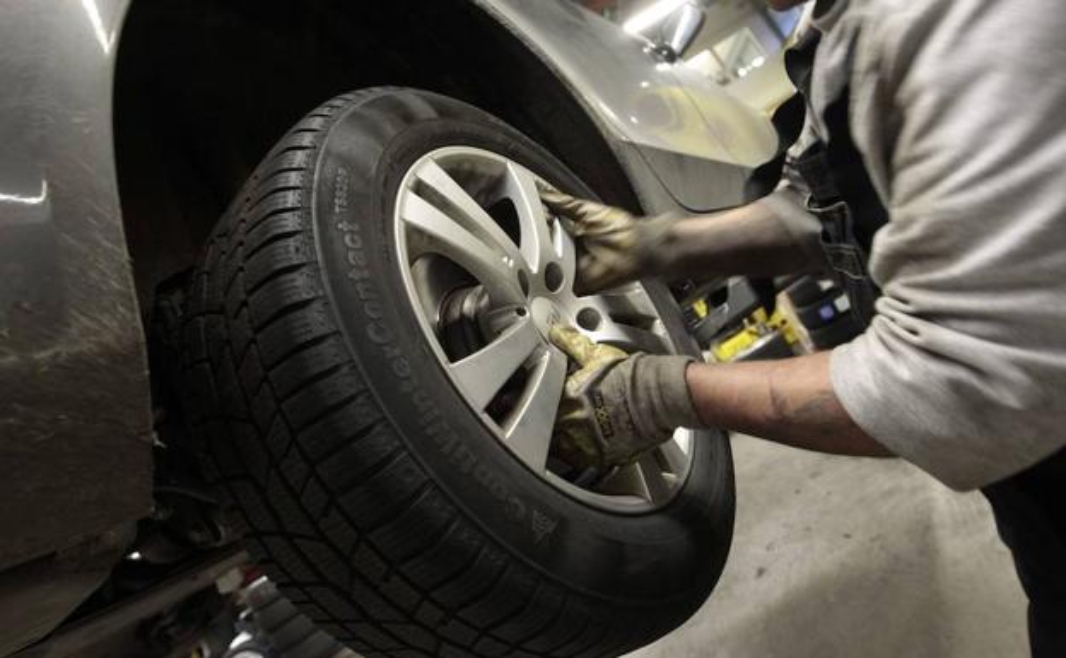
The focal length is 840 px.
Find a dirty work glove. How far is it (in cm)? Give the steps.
Location: (617, 404)
Endpoints: (559, 412), (689, 393)
Size in pixels = sqrt((689 - 559)**2 + (412 - 393)**2) = 131 px
Real size ~ 14.5 cm
Depth = focal length * real size / size in pixels = 840 * 14.5 / 131 = 93.0 cm
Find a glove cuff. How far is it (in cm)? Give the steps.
Location: (661, 393)
Endpoints: (646, 354), (675, 428)
Size in pixels = sqrt((675 - 646)**2 + (428 - 354)**2) = 79 px
Real size ~ 8.7 cm
Depth = focal length * real size / size in pixels = 840 * 8.7 / 79 = 92.5 cm
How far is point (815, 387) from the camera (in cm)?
79.9
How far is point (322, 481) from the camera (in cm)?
71.8
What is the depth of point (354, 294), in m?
0.763
